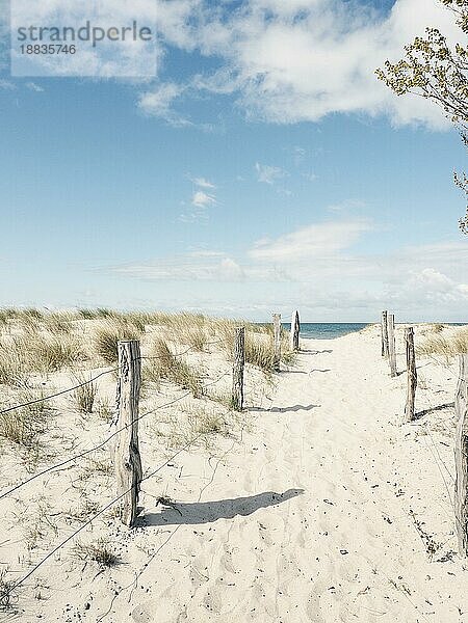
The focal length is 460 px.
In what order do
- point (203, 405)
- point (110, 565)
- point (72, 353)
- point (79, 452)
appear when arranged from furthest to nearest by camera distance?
point (72, 353) → point (203, 405) → point (79, 452) → point (110, 565)

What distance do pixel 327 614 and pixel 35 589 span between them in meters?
2.48

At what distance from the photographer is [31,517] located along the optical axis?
4754 mm

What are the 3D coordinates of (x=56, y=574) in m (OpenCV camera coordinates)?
(-1.57, 2.33, 4.05)

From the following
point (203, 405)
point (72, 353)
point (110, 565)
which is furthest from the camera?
point (72, 353)

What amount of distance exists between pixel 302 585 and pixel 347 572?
1.67 ft

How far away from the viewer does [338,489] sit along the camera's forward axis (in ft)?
20.1

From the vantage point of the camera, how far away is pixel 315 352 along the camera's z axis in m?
19.9

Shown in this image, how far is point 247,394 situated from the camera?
10.4 m

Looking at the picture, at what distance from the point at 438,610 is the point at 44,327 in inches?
537

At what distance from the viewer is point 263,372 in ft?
41.4

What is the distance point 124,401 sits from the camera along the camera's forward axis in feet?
16.0

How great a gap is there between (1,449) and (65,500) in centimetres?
138

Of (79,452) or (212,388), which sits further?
(212,388)

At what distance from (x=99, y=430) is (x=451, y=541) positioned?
4840 mm

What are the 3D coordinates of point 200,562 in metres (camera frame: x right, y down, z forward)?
(-0.33, 2.43, 4.43)

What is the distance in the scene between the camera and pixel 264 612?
3.88m

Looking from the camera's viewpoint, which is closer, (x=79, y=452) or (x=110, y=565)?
(x=110, y=565)

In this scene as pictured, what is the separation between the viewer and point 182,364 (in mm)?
10516

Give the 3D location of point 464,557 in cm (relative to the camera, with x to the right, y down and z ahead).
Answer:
(226, 242, 450)

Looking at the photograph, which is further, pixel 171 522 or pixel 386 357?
pixel 386 357

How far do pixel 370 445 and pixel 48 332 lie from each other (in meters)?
10.3

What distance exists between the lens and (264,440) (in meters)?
7.70
